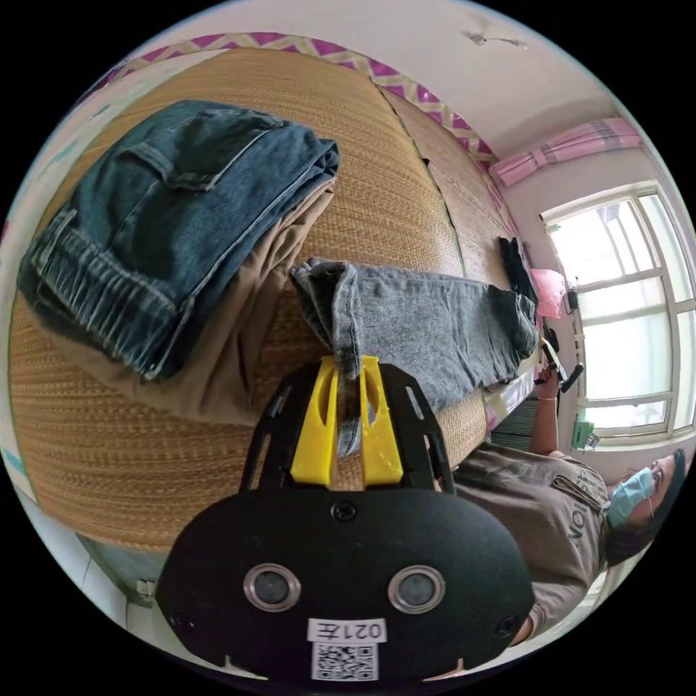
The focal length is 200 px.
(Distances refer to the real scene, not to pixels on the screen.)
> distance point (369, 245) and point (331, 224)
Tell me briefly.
roughly 80 millimetres
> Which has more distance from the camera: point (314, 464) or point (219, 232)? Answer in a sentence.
I'd go with point (219, 232).
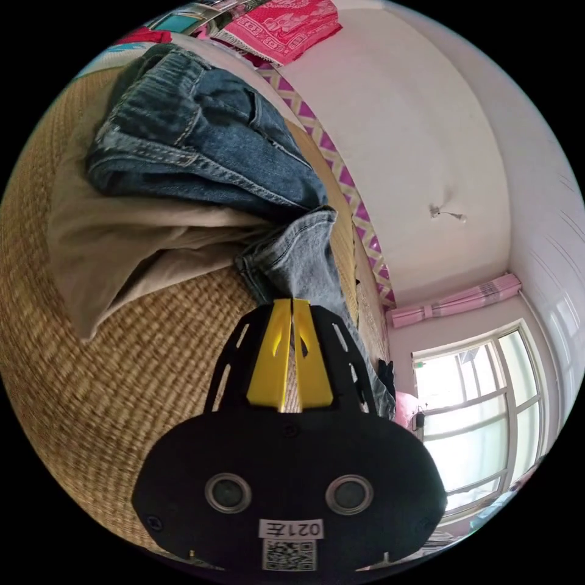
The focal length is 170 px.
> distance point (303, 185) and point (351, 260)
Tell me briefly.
roughly 790 millimetres
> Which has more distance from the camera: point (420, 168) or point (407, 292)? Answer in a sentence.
I'd go with point (407, 292).
